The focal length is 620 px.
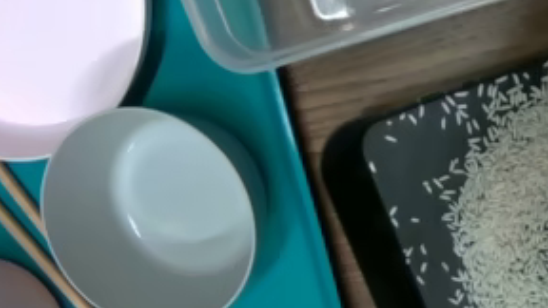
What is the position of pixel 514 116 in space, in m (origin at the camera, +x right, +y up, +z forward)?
(0.119, 0.018, 0.292)

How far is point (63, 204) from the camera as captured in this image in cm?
35.9

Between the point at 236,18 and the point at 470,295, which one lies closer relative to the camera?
the point at 236,18

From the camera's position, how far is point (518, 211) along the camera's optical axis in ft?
0.987

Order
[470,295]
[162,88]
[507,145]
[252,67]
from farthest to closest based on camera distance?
[162,88]
[470,295]
[507,145]
[252,67]

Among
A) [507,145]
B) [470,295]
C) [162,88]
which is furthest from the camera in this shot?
[162,88]

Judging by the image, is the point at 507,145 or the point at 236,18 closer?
the point at 236,18

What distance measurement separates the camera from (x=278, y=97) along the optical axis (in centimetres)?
32.8

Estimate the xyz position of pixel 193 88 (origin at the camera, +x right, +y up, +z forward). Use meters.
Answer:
(-0.043, 0.037, 0.358)

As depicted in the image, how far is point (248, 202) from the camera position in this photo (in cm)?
30.8

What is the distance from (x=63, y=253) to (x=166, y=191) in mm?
61

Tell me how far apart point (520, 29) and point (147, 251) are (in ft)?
0.807

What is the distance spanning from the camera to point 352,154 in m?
0.325

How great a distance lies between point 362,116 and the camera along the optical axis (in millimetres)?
309

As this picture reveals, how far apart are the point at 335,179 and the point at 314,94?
0.163 ft

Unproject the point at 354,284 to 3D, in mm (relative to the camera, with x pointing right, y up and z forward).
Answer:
(46, -73, 350)

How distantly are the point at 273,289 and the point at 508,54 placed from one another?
191 mm

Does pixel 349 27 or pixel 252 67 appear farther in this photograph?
pixel 349 27

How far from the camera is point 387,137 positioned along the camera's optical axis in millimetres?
321

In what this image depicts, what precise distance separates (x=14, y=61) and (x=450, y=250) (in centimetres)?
27.2

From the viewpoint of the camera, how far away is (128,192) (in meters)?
0.384

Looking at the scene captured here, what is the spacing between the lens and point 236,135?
355mm

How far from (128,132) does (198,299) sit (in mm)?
100
